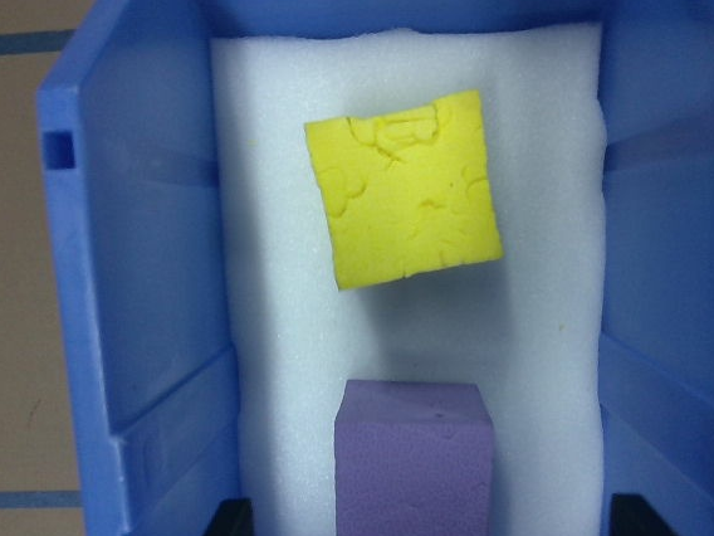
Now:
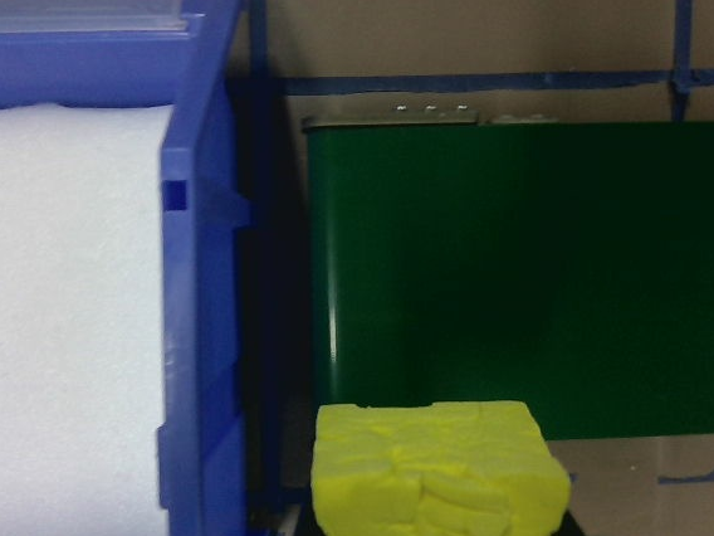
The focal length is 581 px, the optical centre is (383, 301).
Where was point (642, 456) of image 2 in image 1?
out of view
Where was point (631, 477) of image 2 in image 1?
out of view
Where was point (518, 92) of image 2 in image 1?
out of view
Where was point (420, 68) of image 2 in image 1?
out of view
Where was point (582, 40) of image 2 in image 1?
out of view
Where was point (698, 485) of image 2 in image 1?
out of view
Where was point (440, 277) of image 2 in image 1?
out of view
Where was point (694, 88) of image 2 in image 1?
out of view
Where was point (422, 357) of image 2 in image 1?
out of view
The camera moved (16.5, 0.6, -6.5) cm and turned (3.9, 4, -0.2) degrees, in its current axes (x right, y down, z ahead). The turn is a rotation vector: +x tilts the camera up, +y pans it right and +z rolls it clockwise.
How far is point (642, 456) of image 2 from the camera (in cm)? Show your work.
Same point in image 1: out of view, so can't triangulate
Estimated depth ≈ 35.4 cm
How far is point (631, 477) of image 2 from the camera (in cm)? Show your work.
Same point in image 1: out of view, so can't triangulate
Estimated depth ≈ 35.5 cm
